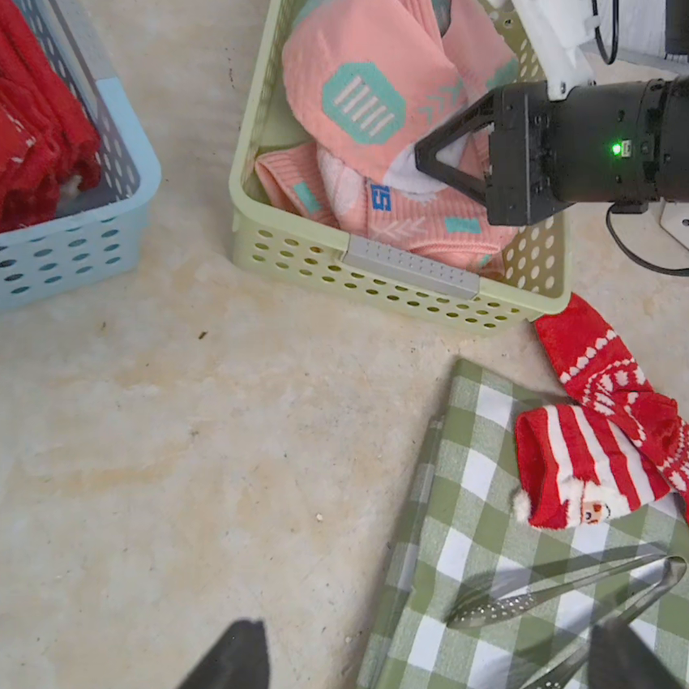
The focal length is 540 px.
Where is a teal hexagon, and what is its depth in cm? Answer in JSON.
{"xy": [361, 101], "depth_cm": 31.6}
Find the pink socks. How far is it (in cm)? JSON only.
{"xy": [373, 23], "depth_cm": 29.7}
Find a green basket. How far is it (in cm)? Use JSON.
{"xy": [291, 253], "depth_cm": 30.7}
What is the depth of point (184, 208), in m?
0.34
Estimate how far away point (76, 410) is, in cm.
28.4
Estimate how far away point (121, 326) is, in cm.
30.6
